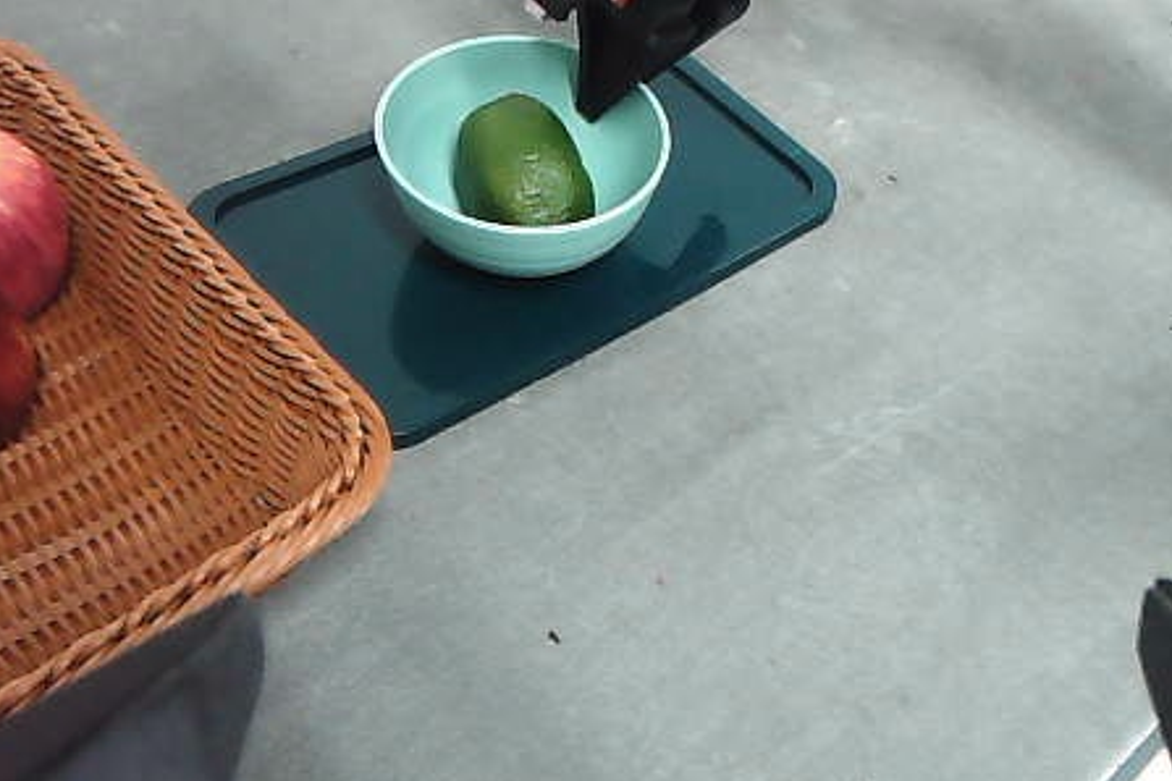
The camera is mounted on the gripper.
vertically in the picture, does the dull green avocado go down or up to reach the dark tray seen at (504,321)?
down
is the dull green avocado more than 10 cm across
No.
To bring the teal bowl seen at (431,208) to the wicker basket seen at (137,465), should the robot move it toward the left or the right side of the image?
left
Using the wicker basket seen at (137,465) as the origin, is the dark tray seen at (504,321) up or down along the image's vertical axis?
up
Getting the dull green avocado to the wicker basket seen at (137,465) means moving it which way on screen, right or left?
left
